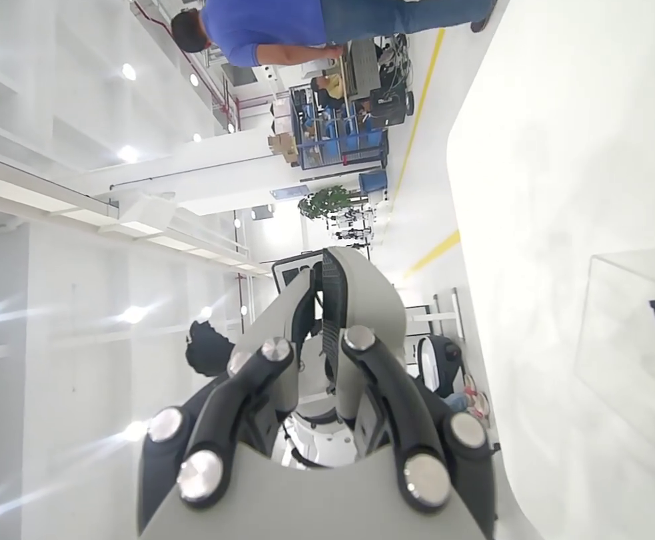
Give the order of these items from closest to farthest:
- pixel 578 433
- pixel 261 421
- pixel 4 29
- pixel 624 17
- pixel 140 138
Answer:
1. pixel 261 421
2. pixel 624 17
3. pixel 578 433
4. pixel 4 29
5. pixel 140 138

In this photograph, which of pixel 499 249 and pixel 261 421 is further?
pixel 499 249

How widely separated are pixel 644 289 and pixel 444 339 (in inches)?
118.82

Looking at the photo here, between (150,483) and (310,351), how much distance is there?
16.6 cm

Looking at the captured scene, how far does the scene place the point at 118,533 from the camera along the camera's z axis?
12.425ft

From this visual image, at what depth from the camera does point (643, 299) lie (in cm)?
20.3

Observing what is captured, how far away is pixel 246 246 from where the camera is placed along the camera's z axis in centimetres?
730.3

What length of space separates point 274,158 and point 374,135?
1841mm

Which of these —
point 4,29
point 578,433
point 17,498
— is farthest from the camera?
point 4,29

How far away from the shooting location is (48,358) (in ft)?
11.604

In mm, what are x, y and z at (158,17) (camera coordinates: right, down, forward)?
(-3228, -4799, 5468)

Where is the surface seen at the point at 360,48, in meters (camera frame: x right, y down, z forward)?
(0.401, -2.788, 3.703)

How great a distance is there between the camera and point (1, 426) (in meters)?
3.141

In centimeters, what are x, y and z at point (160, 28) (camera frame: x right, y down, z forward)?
(-321.0, -462.6, 550.5)

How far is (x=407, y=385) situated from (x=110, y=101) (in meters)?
6.408

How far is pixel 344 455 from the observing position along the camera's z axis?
11.19 inches

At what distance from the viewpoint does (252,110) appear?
6729 millimetres

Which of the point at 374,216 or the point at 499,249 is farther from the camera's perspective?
the point at 374,216

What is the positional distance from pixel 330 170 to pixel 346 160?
0.378m

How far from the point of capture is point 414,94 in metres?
3.399

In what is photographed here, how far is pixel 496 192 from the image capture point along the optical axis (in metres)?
0.390

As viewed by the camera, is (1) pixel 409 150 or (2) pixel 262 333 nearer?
(2) pixel 262 333

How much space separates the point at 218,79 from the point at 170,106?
65.01 inches
